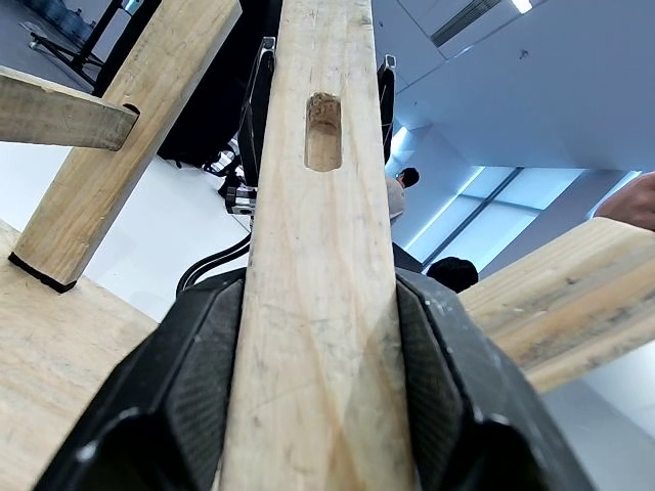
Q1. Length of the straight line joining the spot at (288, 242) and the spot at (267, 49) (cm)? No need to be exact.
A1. Straight line: 10 cm.

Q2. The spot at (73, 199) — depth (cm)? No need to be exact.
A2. About 20 cm.

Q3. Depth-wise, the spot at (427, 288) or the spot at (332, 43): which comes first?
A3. The spot at (427, 288), by the look of it.

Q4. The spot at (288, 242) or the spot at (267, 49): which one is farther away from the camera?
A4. The spot at (267, 49) is further.

